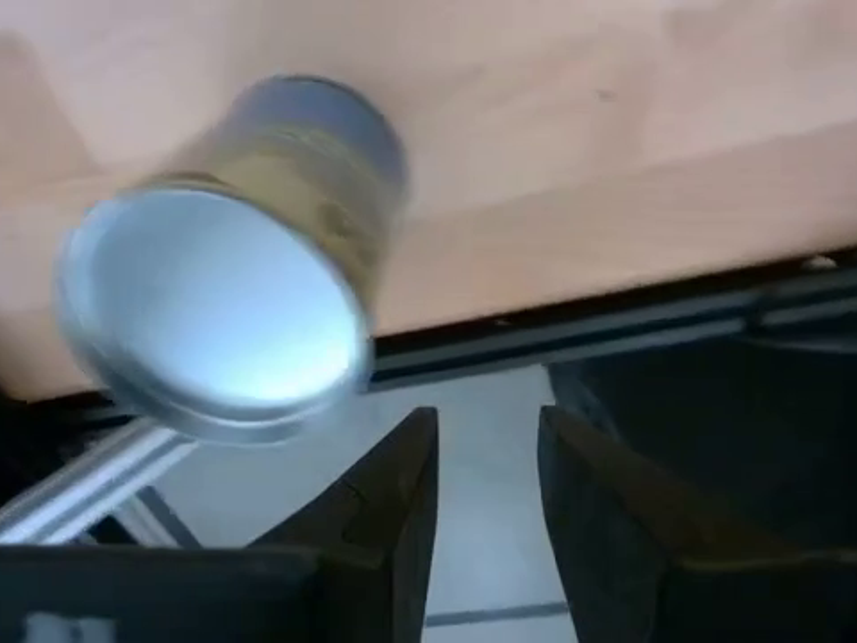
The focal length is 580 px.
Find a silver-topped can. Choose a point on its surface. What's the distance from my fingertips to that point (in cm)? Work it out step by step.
Where the fingertips would meet: at (485, 428), depth: about 11.0 cm
Silver-topped can: at (218, 265), depth: about 13.4 cm
Forward = object depth - fingertip depth = 13.4 - 11.0 = 2.4 cm
Right of the fingertips: about -6.0 cm
Down from the fingertips: about -3.4 cm
Straight-line distance = sqrt(forward^2 + right^2 + down^2) = sqrt(2.4^2 + (-6.0)^2 + (-3.4)^2) = 7.3 cm
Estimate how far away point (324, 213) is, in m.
0.138
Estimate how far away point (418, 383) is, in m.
0.273
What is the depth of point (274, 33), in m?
0.185
